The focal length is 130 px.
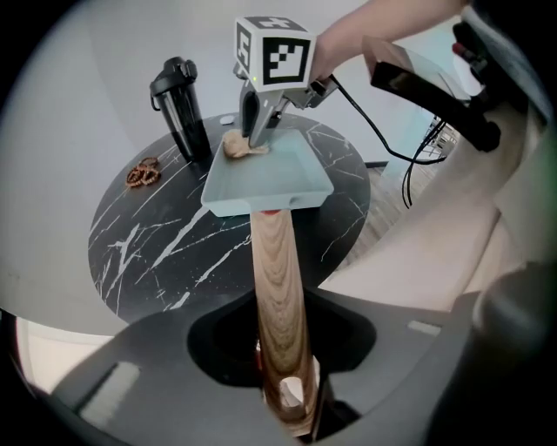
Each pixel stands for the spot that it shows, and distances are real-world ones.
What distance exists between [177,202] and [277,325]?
0.231 metres

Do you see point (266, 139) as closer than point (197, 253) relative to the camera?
No

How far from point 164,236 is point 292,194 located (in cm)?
18.9

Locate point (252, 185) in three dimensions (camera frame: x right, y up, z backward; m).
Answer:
(-0.040, 0.059, -0.201)

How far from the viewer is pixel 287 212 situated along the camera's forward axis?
125 millimetres

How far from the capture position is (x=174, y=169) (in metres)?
0.249

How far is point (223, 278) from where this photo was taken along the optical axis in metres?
0.130

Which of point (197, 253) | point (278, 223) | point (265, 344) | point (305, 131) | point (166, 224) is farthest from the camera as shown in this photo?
point (305, 131)

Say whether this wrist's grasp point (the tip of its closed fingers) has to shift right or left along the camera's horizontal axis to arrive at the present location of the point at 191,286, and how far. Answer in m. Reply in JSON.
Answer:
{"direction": "left", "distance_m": 0.105}

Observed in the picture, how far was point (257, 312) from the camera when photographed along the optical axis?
0.273 ft

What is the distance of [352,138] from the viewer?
1.040 meters

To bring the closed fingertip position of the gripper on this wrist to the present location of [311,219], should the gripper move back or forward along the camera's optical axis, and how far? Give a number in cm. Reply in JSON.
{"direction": "forward", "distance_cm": 6.1}

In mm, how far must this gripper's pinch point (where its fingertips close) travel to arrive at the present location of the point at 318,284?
39

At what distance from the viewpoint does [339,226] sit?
164 mm

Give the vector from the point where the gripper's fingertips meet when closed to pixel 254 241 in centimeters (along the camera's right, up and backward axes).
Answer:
(-2.8, 3.7, -0.1)

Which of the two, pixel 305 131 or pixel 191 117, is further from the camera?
pixel 305 131

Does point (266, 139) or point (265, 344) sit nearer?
point (265, 344)

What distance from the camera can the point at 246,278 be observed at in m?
0.130

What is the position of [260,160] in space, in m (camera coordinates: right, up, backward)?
(-0.033, 0.118, -0.236)

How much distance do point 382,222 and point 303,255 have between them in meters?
1.261

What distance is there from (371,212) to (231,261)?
4.303ft

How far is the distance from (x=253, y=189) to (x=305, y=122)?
39.1cm

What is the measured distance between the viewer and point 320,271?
134 mm

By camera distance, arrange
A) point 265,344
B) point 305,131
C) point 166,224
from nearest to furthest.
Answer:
1. point 265,344
2. point 166,224
3. point 305,131

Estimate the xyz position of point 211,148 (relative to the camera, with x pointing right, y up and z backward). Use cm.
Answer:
(-17.1, 19.1, -29.2)

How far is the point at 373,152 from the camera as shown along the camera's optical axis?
1.237 metres

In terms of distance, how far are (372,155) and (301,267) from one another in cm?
180.9
